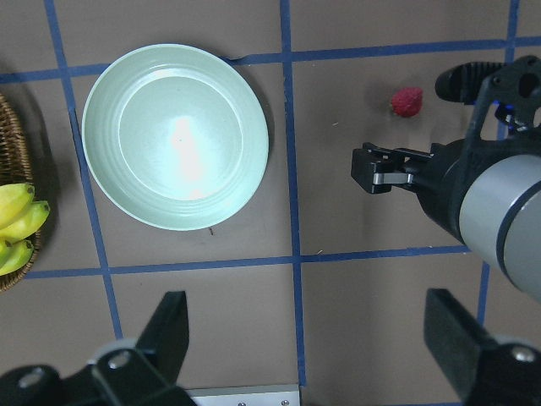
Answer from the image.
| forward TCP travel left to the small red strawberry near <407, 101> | 0.277 meters |
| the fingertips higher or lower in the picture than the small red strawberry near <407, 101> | lower |
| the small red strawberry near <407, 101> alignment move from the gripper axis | 0.117 meters to the right / 0.088 meters up |
